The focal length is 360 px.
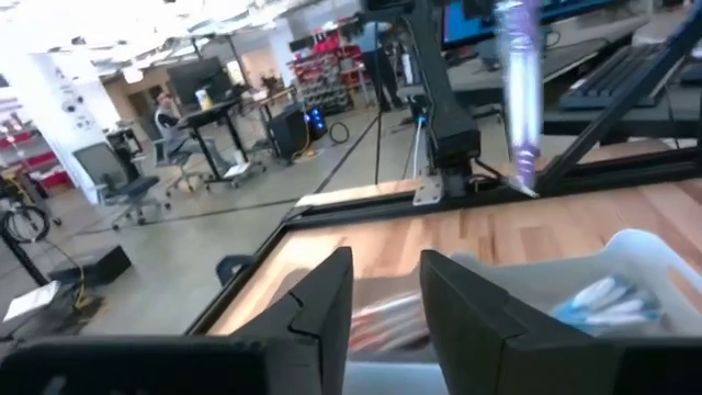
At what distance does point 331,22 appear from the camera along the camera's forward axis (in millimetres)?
5152

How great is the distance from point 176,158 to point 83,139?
121.2cm

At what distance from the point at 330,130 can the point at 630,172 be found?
493.2cm

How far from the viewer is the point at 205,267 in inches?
106.39

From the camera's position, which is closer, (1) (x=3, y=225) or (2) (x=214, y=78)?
(1) (x=3, y=225)

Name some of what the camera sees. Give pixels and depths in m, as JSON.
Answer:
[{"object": "held toothbrush", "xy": [518, 81], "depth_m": 0.209}]

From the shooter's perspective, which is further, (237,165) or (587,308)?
(237,165)

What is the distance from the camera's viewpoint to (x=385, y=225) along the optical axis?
0.663m

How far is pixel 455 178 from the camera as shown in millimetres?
625

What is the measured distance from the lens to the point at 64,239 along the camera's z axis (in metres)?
3.864

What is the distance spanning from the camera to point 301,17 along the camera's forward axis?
5.075 metres

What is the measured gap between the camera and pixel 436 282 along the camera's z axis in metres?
0.089

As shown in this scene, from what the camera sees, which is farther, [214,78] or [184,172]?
[184,172]

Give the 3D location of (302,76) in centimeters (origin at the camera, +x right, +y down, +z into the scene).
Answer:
(-77.1, -184.9, 526.8)

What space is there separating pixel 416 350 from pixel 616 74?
0.775 metres

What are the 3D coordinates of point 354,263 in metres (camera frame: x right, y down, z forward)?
(0.001, 0.102, 0.579)

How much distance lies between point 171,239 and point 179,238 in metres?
0.093

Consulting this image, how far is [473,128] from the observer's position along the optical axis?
1.894 ft
